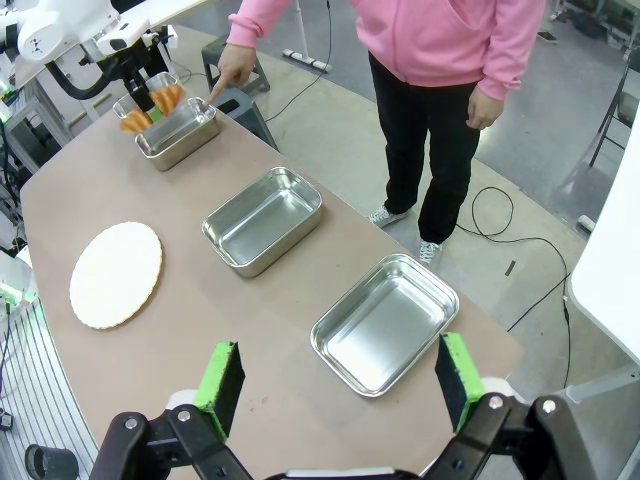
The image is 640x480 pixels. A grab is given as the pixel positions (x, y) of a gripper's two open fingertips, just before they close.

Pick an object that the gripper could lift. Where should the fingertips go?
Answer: [[360, 271], [377, 302]]

